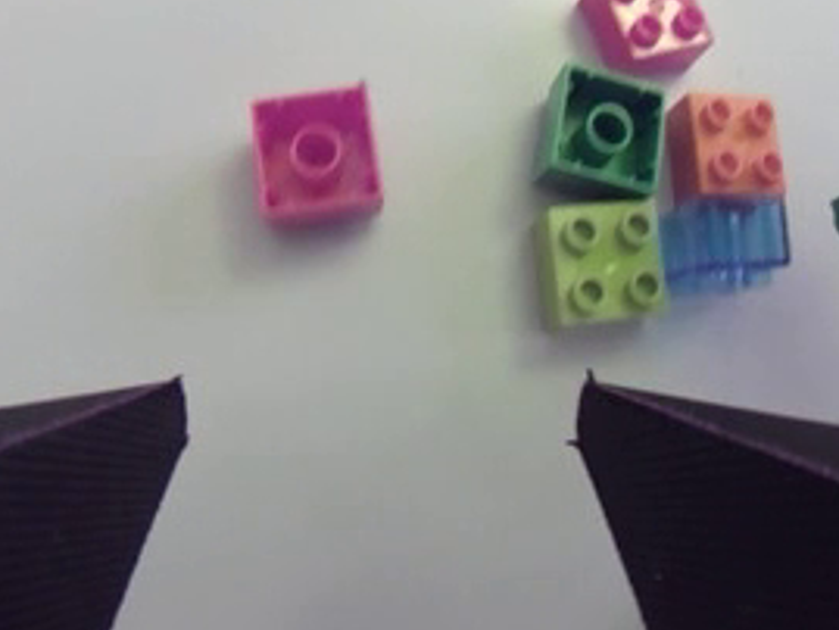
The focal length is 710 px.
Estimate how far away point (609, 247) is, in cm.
18.1
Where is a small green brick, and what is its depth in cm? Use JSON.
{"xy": [591, 235], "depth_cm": 18.1}
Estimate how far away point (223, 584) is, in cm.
17.6
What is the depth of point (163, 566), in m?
0.18
